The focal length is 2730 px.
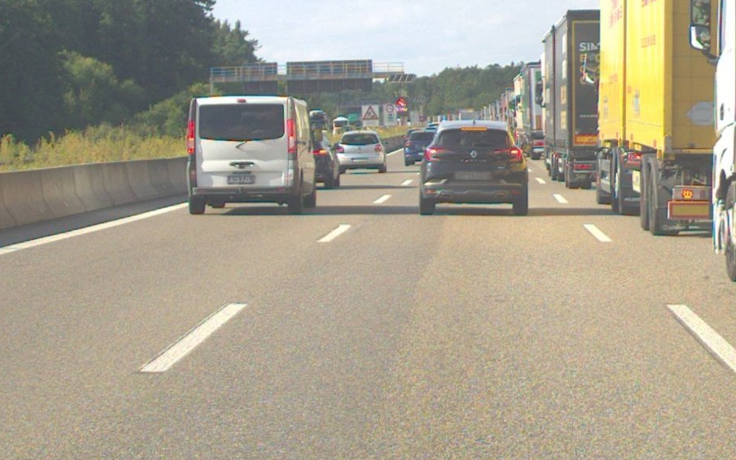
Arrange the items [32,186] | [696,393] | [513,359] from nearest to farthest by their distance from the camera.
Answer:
[696,393], [513,359], [32,186]

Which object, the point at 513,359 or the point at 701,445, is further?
the point at 513,359

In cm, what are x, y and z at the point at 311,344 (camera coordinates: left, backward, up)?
(39, -1892, -78)

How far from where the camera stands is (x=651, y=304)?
2230 cm

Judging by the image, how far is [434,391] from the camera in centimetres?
1538

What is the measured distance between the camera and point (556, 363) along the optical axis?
17221 mm

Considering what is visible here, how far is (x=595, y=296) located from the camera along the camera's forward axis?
77.1 feet

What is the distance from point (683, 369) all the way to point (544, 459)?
4.60m

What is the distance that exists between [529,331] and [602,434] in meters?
6.26

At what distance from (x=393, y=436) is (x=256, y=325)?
7.04 m

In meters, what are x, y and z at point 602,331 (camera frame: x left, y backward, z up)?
(-1.69, -19.65, -0.72)

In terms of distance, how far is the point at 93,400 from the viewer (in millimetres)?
15081

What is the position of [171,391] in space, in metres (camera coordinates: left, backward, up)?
(1.10, -15.49, -0.90)

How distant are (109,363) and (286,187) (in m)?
27.0

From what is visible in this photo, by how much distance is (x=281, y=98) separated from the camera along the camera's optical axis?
1747 inches

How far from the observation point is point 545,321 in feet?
67.5

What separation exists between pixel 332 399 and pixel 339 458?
2.66 metres

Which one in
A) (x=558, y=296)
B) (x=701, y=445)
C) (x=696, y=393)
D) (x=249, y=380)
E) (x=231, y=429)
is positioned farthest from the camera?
(x=558, y=296)

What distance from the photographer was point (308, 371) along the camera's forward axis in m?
16.7

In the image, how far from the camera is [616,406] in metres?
14.7

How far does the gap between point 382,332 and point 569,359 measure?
7.95 feet

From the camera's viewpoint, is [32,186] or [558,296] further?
[32,186]

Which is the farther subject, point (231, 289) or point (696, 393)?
point (231, 289)
